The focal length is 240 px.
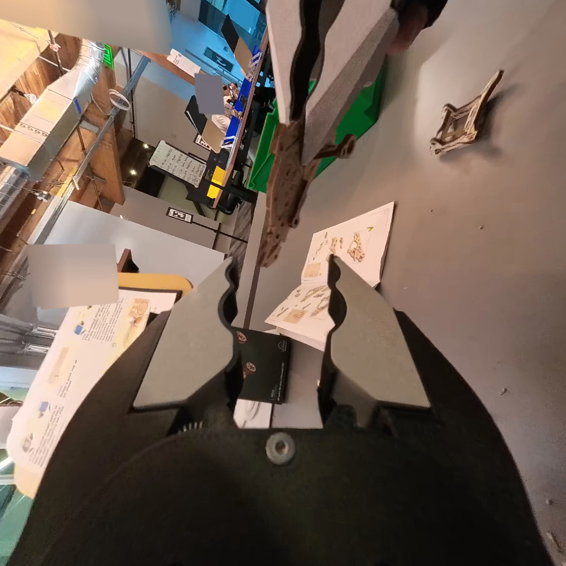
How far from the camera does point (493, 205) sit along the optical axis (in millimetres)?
167

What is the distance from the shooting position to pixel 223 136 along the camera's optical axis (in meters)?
2.748

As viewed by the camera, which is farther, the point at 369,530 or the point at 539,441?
the point at 539,441

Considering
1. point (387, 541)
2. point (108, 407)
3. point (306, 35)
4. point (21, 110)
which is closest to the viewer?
point (387, 541)

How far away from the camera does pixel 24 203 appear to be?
3.446 metres

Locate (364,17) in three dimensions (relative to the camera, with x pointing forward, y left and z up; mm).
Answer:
(90, -31, 101)

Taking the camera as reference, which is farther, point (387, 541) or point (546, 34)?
point (546, 34)

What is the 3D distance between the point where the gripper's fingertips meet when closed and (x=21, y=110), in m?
5.468

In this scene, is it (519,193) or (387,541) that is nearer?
(387,541)

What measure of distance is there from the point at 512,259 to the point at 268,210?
0.155 meters

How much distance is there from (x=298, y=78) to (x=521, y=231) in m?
0.160

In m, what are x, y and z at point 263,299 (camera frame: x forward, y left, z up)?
(0.529, 0.044, -0.036)

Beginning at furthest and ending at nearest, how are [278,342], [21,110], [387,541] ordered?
[21,110] → [278,342] → [387,541]

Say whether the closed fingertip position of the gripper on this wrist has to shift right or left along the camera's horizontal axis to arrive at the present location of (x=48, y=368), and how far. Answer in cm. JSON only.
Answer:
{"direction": "left", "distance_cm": 40.7}

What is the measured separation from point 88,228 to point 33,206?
0.695 metres

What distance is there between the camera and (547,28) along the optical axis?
0.168 metres

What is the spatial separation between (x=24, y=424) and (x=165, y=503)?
0.554 meters

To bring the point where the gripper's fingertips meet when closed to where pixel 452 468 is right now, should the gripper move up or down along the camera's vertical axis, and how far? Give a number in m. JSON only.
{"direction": "down", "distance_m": 0.054}

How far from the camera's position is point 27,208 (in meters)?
3.507

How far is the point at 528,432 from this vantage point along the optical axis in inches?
4.82

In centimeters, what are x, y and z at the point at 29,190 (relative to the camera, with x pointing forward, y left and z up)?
(306.1, 327.4, 119.1)

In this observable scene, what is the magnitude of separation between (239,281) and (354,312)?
70.3 centimetres

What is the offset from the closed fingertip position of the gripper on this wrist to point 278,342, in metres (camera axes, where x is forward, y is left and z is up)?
(0.200, 0.007, -0.104)

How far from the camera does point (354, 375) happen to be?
6.8 centimetres

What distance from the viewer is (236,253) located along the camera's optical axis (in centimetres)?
441.5

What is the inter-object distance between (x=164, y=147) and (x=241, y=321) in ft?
5.233

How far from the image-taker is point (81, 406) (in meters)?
0.061
